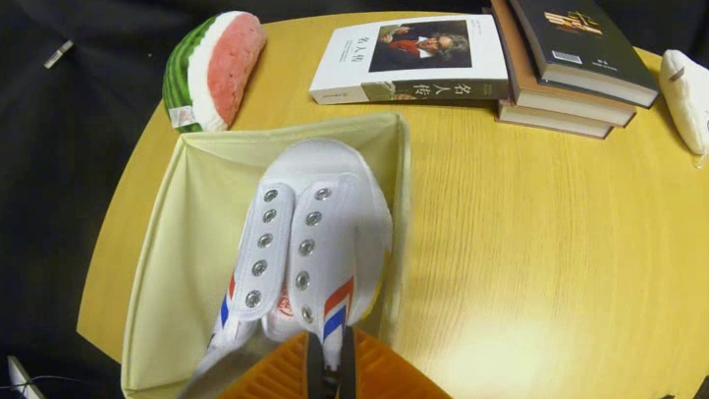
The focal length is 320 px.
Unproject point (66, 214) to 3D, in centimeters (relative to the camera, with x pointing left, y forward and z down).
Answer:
(82.8, 65.1, 4.3)

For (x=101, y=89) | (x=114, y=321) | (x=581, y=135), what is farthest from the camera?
(x=101, y=89)

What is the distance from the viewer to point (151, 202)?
491 millimetres

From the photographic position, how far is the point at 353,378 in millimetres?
94

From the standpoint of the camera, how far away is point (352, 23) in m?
0.533

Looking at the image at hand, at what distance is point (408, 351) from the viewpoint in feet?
0.987

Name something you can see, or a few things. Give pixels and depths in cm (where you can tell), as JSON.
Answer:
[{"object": "pale cream fabric storage box", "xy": [179, 254]}, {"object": "round light-wood table", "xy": [581, 254], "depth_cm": 29.6}]

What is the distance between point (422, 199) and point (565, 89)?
0.233 m

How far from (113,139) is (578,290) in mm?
1142

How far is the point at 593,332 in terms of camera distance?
253 mm

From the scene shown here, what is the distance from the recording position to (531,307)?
0.288 metres

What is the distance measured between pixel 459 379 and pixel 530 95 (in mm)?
366

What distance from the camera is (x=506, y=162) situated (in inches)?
14.23

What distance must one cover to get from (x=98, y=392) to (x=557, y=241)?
1.323 metres

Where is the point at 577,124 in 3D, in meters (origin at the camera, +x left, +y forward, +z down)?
(-0.293, 0.337, -0.114)

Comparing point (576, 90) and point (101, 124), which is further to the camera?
point (101, 124)

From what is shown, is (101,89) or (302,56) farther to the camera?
(101,89)

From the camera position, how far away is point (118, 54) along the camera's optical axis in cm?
67.2
